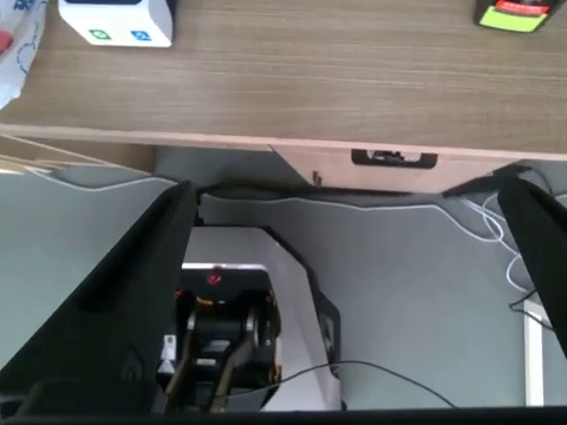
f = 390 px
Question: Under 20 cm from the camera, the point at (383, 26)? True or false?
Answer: false

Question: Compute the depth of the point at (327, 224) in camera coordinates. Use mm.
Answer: 1119 mm

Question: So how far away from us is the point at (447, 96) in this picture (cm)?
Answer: 37.1 cm

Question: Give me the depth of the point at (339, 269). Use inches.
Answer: 43.6 in

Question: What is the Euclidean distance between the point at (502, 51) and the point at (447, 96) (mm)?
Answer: 70 mm

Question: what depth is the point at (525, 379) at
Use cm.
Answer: 100.7 cm

